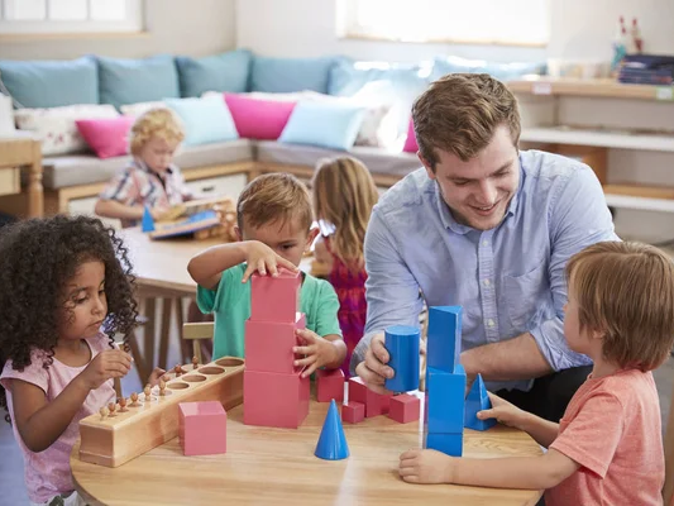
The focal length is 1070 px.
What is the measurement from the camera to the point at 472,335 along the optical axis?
228 centimetres

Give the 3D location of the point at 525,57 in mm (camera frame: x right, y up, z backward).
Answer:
(1106, 1147, -6268)

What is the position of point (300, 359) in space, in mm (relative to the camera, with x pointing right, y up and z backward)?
(-63, -183, -1832)

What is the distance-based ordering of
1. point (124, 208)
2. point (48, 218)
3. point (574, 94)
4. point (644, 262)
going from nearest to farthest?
point (644, 262)
point (48, 218)
point (124, 208)
point (574, 94)

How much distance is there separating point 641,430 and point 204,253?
90cm

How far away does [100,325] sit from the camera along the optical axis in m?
2.07

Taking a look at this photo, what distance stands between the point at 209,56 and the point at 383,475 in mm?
5994

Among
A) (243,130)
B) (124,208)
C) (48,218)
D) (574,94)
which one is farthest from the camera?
(243,130)

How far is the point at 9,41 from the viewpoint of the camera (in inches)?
238

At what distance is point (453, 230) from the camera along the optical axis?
87.1 inches

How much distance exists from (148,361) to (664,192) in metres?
2.73

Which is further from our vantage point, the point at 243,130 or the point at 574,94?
the point at 243,130

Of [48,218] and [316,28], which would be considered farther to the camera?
[316,28]

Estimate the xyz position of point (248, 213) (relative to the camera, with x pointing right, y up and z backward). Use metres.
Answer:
(-0.19, 0.09, -2.35)

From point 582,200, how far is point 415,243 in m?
0.35

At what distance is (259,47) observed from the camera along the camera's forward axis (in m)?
7.51

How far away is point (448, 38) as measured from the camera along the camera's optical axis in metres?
6.59

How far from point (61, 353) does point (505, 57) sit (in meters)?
4.78

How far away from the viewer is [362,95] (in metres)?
6.67

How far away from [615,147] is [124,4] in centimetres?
327

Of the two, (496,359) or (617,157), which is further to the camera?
(617,157)

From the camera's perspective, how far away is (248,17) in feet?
24.7

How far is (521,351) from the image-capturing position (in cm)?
213
